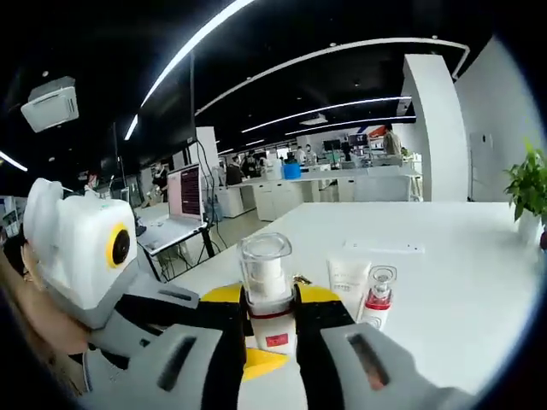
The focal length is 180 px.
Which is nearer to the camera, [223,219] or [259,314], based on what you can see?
[259,314]

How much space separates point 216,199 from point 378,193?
11.542 feet

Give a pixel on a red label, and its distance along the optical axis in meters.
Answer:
(277, 340), 0.095 meters

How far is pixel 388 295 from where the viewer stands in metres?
0.176

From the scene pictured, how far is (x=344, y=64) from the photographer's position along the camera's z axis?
7.465 ft

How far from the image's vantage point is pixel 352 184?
2232mm

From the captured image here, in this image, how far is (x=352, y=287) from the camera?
205mm

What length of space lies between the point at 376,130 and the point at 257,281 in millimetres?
5838

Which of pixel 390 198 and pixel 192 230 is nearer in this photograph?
pixel 192 230

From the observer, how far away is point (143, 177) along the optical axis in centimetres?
362.8

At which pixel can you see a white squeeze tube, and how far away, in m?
(347, 281), 0.208 m

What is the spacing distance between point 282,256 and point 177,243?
584mm

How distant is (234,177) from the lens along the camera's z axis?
147.93 inches

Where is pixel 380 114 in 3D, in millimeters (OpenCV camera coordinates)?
(3424, -2823, 4413)

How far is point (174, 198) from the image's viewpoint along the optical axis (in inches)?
30.68

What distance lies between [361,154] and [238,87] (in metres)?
3.330

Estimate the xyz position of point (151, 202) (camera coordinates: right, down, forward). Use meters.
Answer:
(-2.440, -0.026, 3.059)

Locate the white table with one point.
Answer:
(461, 282)

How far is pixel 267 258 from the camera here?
0.100 meters

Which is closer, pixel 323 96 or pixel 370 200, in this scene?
pixel 370 200
